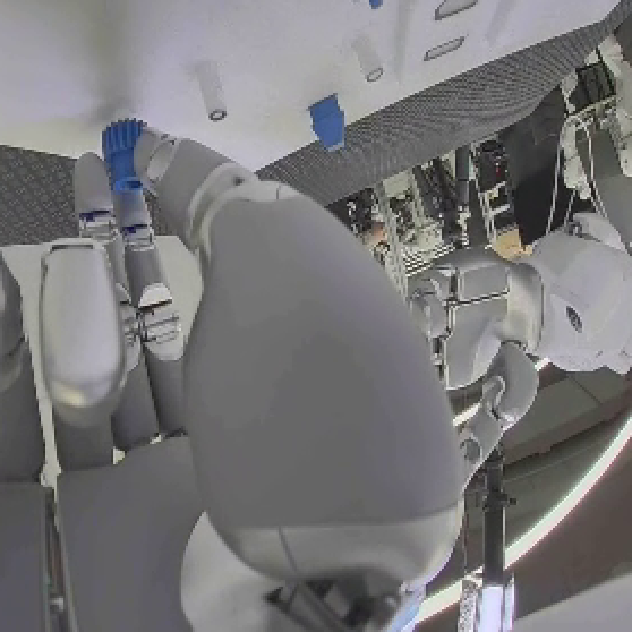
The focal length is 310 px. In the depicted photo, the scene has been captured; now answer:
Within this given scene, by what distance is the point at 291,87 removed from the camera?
0.136m

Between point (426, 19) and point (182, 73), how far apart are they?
0.371ft

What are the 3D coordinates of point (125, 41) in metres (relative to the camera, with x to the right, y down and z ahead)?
(-0.053, -0.066, 0.063)

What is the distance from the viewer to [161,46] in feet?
0.240

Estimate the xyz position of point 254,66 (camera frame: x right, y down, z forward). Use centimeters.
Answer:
(-2.1, -8.3, 10.9)

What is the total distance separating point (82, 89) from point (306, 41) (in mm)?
90

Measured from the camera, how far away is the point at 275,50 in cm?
10.4

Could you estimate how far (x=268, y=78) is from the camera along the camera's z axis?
0.396 ft

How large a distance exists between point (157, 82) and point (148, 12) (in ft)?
0.102

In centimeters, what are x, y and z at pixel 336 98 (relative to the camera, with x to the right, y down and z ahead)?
(1.7, -10.0, 16.5)

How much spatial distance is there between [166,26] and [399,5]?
0.095 meters

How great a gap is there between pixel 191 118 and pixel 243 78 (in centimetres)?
3.0

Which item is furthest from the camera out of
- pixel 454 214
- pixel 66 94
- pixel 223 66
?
pixel 454 214

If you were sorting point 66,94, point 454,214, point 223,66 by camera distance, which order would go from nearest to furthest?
point 66,94, point 223,66, point 454,214

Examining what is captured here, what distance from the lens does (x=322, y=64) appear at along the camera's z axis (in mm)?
129

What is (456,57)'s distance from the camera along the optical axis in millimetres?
163

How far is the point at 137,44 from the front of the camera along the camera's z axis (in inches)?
2.62

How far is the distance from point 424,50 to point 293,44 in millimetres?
85

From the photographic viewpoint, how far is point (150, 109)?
9.9 centimetres

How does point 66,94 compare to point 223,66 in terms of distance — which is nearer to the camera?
point 66,94

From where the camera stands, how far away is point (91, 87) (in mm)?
70

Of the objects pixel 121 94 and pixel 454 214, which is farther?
pixel 454 214
